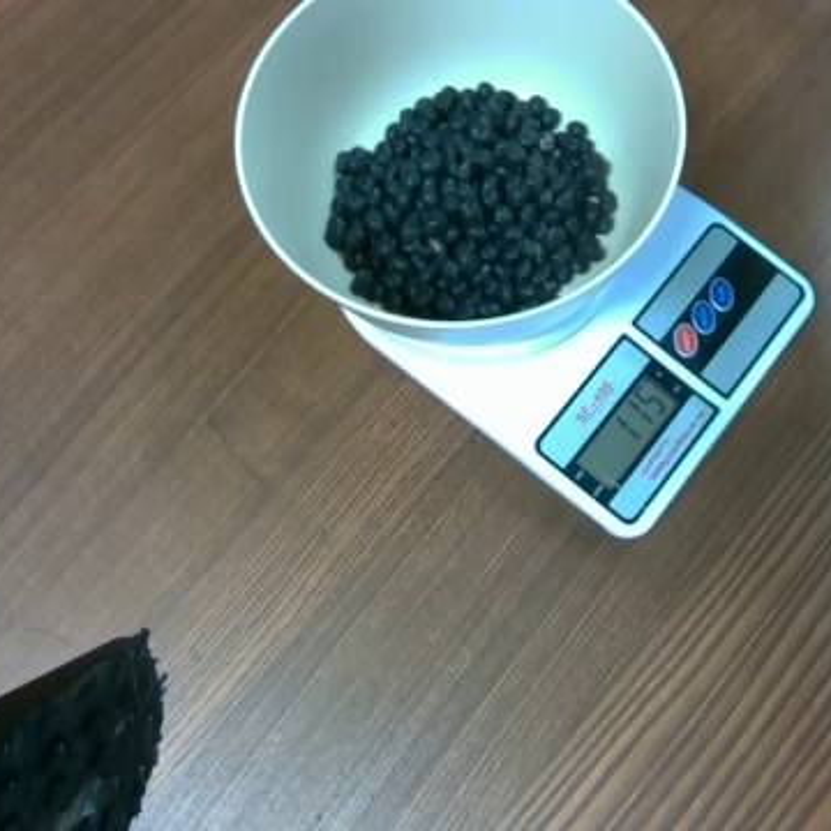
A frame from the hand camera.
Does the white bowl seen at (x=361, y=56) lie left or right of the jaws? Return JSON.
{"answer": "left"}
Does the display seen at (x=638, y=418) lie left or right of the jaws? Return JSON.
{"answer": "right"}
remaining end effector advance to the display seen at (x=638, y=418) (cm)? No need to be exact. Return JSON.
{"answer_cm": 23}
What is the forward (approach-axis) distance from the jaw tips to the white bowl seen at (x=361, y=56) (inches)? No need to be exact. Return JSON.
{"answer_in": 11}
